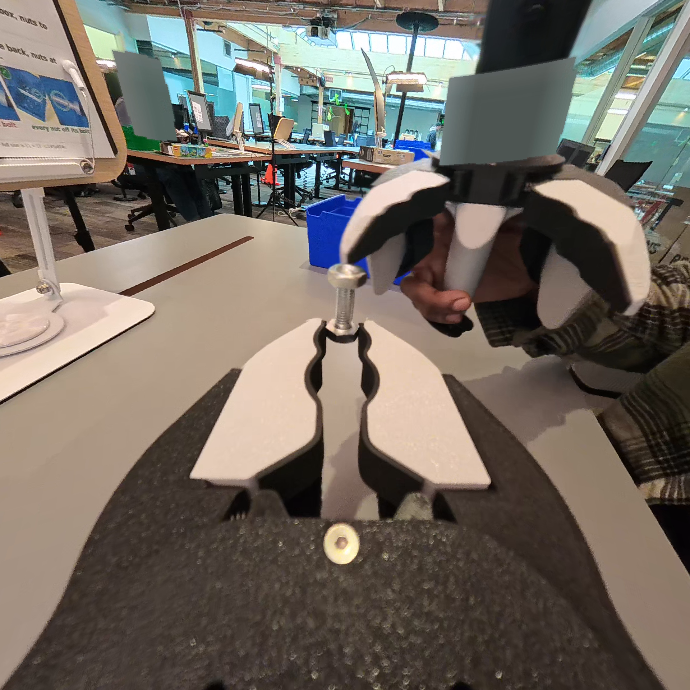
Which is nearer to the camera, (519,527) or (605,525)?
(519,527)

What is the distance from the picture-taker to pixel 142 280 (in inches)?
17.12

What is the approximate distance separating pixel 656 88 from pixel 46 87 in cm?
462.4

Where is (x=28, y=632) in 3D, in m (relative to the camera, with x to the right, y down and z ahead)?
(-0.150, 0.136, 0.137)

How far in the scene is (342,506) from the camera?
202 mm

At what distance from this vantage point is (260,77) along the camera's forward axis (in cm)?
254.2

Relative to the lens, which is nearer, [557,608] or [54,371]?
[557,608]

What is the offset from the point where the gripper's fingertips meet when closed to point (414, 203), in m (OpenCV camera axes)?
(0.035, -0.060, 0.000)

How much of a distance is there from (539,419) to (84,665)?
0.34 meters

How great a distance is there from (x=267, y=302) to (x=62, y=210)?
4051 mm

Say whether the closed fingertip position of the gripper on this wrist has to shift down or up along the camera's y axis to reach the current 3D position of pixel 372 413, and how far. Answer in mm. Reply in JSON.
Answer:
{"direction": "down", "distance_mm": 29}

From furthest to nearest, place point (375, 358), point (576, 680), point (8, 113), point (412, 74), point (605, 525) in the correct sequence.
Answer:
1. point (412, 74)
2. point (8, 113)
3. point (605, 525)
4. point (375, 358)
5. point (576, 680)

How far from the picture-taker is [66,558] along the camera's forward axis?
6.35 inches

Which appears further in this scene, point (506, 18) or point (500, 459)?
point (506, 18)

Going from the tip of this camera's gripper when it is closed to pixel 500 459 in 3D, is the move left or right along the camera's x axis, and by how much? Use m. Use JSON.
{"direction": "right", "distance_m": 0.038}

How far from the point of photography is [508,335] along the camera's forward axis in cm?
25.5

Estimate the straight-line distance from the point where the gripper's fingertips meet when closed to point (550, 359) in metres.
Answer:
0.36

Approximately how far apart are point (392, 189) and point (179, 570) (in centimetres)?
15.8

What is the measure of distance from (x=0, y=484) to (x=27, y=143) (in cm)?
27.4

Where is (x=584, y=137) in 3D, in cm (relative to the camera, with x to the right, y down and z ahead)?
(315.4, -273.8, 381.2)

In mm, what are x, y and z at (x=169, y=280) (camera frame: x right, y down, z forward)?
(-270, -100, 445)

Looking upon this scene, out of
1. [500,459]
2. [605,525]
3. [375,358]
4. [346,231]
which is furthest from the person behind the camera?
[605,525]

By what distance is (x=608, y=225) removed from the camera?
0.11 meters

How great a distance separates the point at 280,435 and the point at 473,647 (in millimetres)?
51

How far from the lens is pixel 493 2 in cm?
13.8

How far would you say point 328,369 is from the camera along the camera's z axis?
318 mm

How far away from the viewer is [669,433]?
0.801 feet
